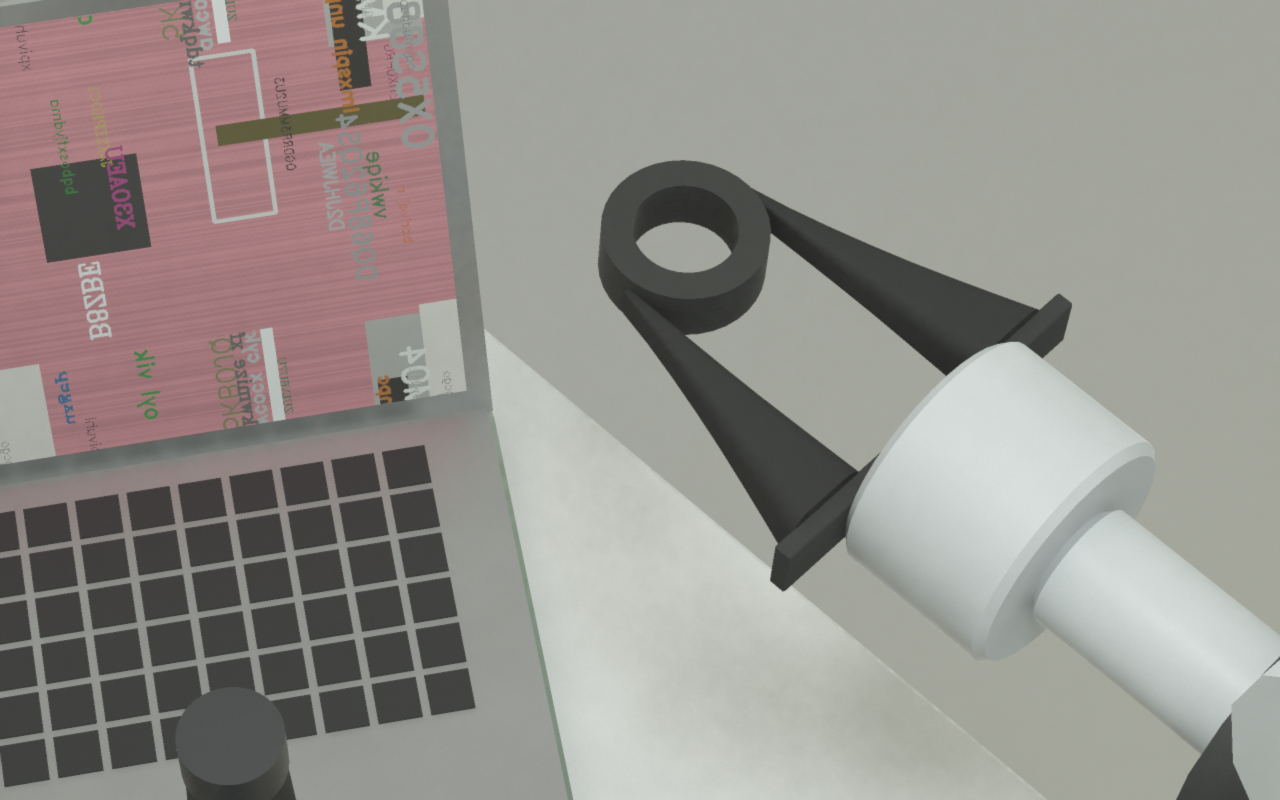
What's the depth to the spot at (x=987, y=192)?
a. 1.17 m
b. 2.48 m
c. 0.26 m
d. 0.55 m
b. 2.48 m

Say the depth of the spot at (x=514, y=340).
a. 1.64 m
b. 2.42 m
b. 2.42 m

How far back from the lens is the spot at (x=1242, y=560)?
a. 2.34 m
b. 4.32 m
a. 2.34 m

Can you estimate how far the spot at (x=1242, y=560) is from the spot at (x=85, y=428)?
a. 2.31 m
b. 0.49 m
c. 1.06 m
c. 1.06 m

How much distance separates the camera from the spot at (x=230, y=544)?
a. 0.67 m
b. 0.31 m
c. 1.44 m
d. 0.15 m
c. 1.44 m

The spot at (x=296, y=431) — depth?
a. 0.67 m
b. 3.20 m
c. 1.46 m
c. 1.46 m

